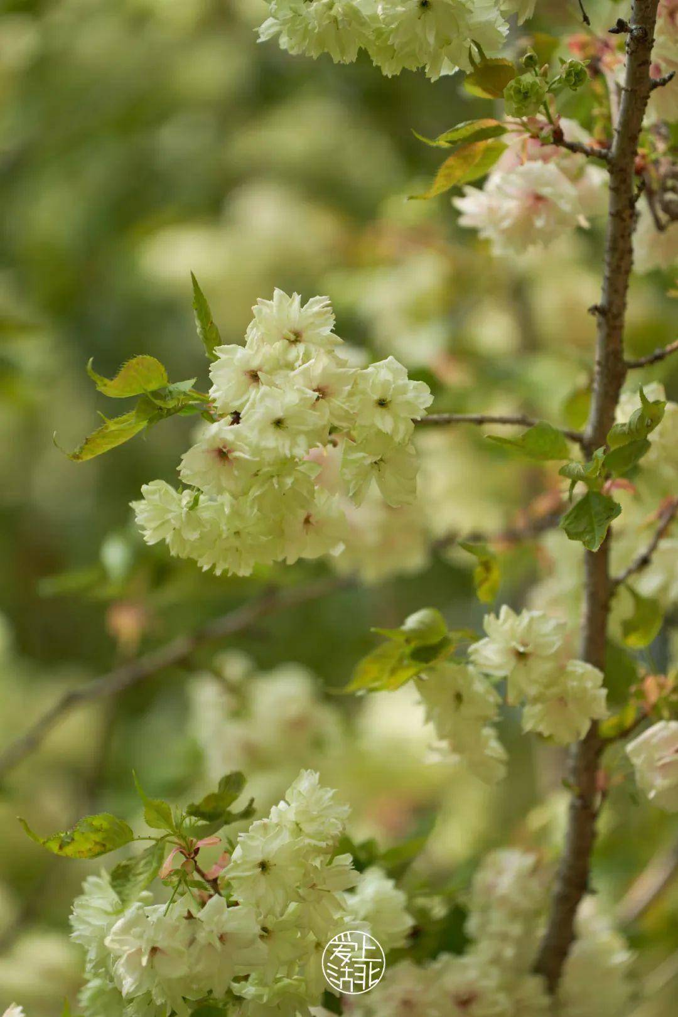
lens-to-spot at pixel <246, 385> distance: 75.5 cm
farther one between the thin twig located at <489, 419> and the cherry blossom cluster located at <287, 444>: The thin twig
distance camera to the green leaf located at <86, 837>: 78.6 cm
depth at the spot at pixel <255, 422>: 73.9 cm
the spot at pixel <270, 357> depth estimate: 75.4 cm
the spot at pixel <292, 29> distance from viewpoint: 79.4 cm
